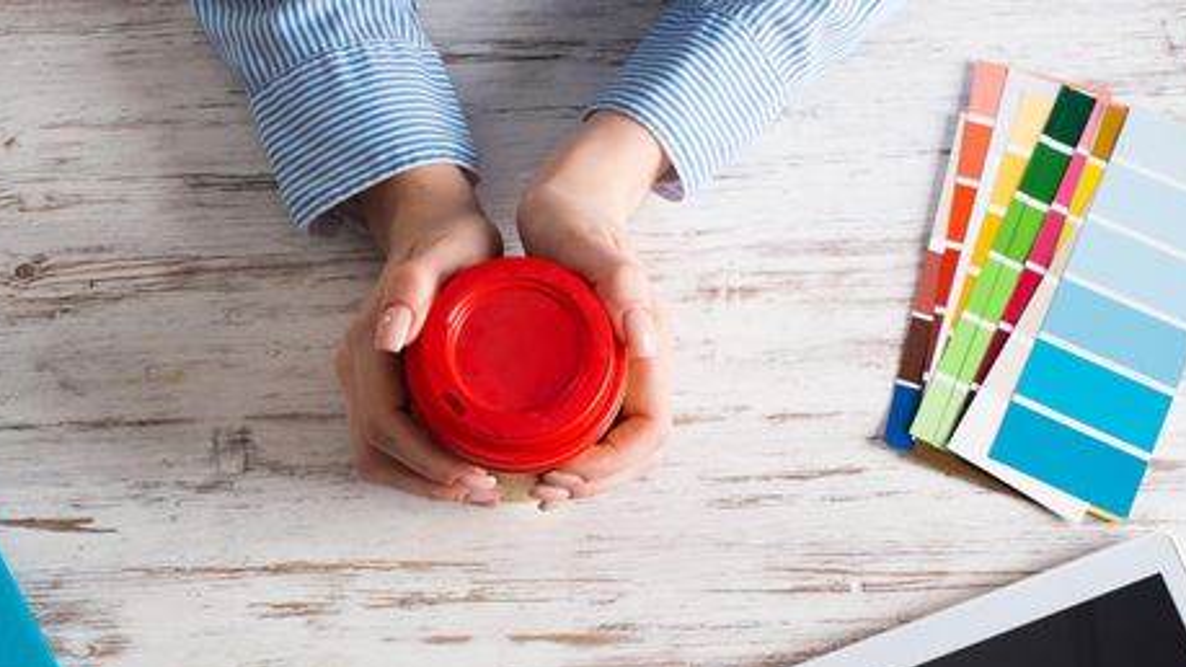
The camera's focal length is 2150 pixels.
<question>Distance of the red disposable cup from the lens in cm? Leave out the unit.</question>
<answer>80.9</answer>
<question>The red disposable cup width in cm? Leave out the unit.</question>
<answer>8.3</answer>
